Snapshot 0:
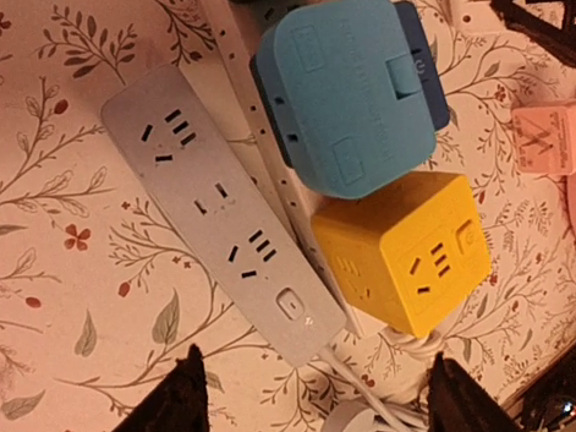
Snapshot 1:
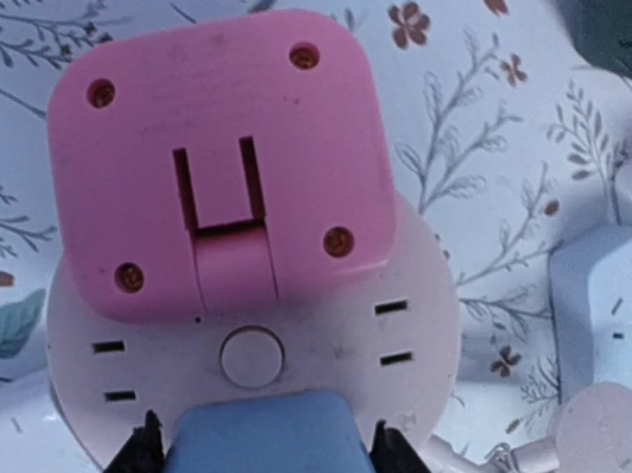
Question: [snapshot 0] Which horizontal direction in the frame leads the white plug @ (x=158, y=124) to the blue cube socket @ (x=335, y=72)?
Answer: right

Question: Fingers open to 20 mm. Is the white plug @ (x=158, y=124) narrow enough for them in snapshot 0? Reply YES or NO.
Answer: NO

